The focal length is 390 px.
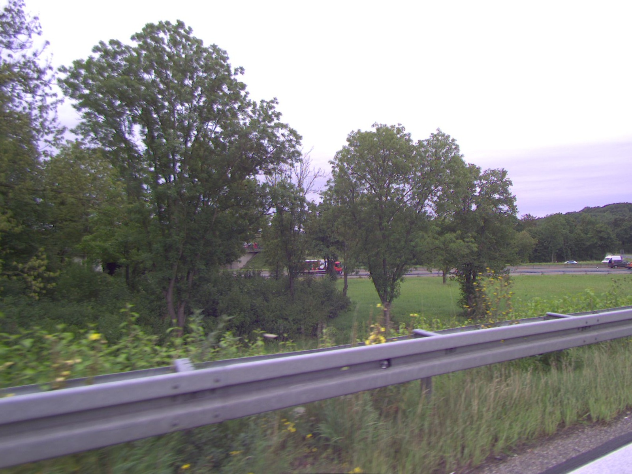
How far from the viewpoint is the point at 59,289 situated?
3054cm

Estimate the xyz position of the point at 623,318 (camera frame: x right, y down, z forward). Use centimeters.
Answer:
(378, 97, 454)

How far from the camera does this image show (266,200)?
93.1ft

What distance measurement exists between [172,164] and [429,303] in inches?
1155

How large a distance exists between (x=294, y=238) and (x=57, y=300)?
17327mm

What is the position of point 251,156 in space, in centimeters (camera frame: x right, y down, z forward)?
(-373, -449, 2283)

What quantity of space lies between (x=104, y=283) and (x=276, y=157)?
56.9 feet

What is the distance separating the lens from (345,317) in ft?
114

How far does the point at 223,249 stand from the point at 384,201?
38.7ft

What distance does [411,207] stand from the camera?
27.8 m

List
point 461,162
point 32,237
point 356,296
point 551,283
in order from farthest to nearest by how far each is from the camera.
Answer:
point 551,283 → point 356,296 → point 32,237 → point 461,162

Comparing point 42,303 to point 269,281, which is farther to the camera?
point 269,281

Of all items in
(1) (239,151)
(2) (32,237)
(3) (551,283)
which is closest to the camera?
(1) (239,151)

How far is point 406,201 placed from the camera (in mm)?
33479

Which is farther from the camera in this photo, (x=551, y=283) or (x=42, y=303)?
(x=551, y=283)

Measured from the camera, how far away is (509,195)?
34.1 meters

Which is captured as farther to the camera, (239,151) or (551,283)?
(551,283)

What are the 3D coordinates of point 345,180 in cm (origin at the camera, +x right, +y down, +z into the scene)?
(222, -407, 2905)

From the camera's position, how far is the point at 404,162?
26097mm

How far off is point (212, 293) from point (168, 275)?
7.55 meters

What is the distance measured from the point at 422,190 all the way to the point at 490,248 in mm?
13719

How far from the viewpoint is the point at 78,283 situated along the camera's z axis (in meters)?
32.3

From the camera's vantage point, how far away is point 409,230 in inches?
1252
